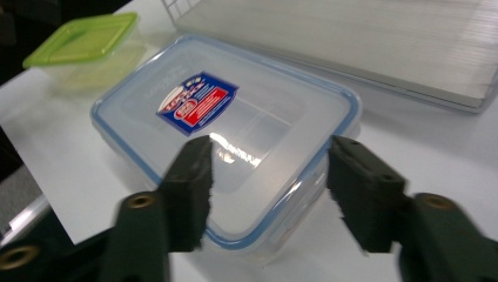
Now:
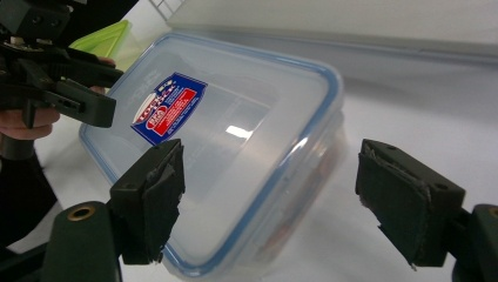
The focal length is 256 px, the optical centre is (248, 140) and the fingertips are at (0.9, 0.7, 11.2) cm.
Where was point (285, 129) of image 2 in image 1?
[310, 137]
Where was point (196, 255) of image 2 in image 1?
[231, 232]
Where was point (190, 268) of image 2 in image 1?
[226, 242]
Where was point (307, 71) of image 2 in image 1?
[331, 90]
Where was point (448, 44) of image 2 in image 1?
[429, 89]
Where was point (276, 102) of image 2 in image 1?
[302, 114]
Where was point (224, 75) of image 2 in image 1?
[253, 83]
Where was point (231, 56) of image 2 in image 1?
[260, 68]
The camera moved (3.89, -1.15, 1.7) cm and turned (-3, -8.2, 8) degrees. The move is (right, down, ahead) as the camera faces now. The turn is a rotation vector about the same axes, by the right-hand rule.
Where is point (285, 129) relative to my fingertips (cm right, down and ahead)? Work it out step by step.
Same point in image 1: (310, 137)
Lens distortion: small
Without the rotation = (310, 137) rotated by (3, 8.2, -8) degrees = (349, 111)
Disparity in x = 349 - 285 = 64 px
Pixels from centre = 349 - 248 = 101 px
Depth = (focal length * move right - pixels from centre * move ahead) / disparity = (256 * 3.89 - 101 * 1.7) / 64 = (995.84 - 171.7) / 64 = 824.14 / 64 = 12.9 cm
Right of the camera = (x - centre x) * depth / focal length = (285 - 248) * 12.9 / 256 = 1.9 cm
Down from the camera = (y - centre y) * depth / focal length = (129 - 140) * 12.9 / 256 = -0.6 cm
From the fingertips = (right, down, depth) - fingertips = (1.9, -0.6, 12.9) - (0.9, 0.7, 11.2) = (1.0, -1.3, 1.7) cm
Between the fingers? no
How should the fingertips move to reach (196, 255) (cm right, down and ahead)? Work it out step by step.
Same point in image 1: (231, 232)
Lens distortion: small
Without the rotation = (231, 232) rotated by (3, 8.2, -8) degrees = (279, 216)
Disparity in x = 279 - 196 = 83 px
Pixels from centre = 279 - 248 = 31 px
Depth = (focal length * move right - pixels from centre * move ahead) / disparity = (256 * 3.89 - 31 * 1.7) / 83 = (995.84 - 52.7) / 83 = 943.14 / 83 = 11.4 cm
Right of the camera = (x - centre x) * depth / focal length = (196 - 248) * 11.4 / 256 = -2.3 cm
Down from the camera = (y - centre y) * depth / focal length = (255 - 140) * 11.4 / 256 = 5.1 cm
From the fingertips = (right, down, depth) - fingertips = (-2.3, 5.1, 11.4) - (0.9, 0.7, 11.2) = (-3.2, 4.4, 0.2) cm
Between the fingers? no
